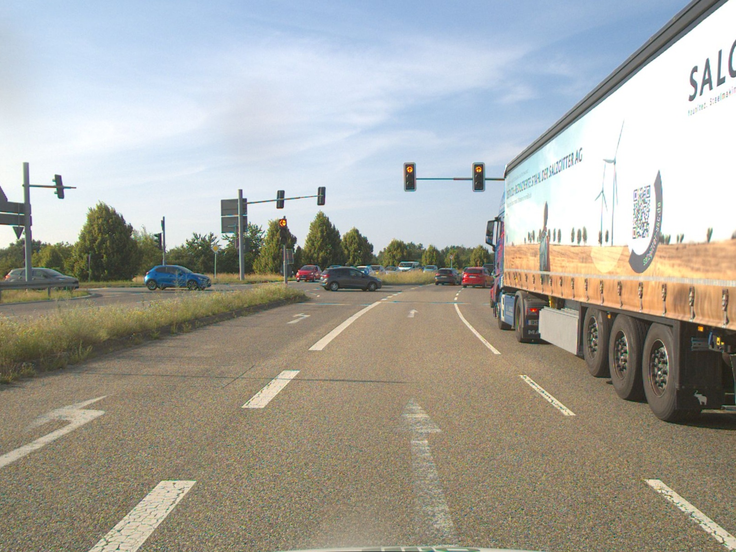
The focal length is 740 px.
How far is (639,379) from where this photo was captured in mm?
8652

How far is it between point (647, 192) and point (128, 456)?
597 cm

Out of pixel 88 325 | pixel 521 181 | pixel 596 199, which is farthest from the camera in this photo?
pixel 521 181

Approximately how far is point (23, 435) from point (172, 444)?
1.44 metres

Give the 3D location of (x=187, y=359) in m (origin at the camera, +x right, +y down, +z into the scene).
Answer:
(-3.01, 1.33, 12.48)

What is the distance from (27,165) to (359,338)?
34.8 meters

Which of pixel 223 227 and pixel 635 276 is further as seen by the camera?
pixel 223 227

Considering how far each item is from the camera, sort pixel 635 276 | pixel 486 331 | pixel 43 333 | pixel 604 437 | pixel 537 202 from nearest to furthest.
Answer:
1. pixel 604 437
2. pixel 635 276
3. pixel 43 333
4. pixel 537 202
5. pixel 486 331

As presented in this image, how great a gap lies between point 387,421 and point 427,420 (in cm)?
43

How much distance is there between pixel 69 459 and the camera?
5874 mm

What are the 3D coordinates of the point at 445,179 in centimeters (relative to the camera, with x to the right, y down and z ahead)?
(419, -494, 3972)

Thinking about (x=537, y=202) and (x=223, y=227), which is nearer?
(x=537, y=202)

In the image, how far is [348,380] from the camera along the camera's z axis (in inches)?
401

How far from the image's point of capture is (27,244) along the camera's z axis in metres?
44.0

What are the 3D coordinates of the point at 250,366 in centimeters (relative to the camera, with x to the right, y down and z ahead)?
(-183, 134, 1157)

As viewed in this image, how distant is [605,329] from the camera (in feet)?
32.9

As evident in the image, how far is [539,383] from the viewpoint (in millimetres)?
10145

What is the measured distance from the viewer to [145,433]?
22.7 ft

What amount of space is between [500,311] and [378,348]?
6131 millimetres

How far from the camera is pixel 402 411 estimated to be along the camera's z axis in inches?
318

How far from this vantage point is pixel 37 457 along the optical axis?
19.5ft

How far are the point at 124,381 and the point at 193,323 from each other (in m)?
8.96
